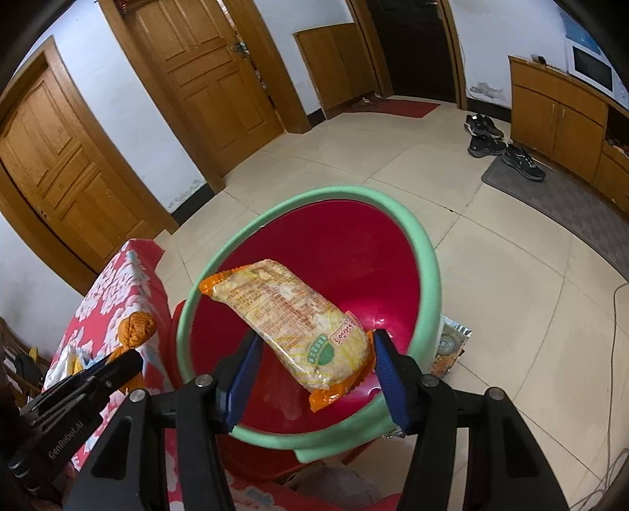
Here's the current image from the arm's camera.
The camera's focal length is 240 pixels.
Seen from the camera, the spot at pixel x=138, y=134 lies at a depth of 101.6 centimeters.
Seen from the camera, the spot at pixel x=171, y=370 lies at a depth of 19.2 centimeters.
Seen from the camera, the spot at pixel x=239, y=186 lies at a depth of 154.4 centimeters.
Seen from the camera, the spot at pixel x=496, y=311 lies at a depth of 55.7 centimeters.
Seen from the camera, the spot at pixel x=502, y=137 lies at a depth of 95.5 centimeters.
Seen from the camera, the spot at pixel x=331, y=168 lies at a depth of 128.7 centimeters.
